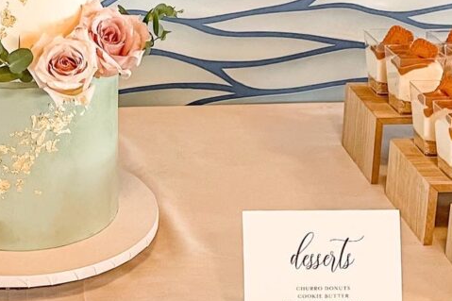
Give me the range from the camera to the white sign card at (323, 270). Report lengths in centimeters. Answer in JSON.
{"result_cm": 141.3}

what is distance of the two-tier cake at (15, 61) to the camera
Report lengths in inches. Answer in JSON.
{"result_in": 59.0}

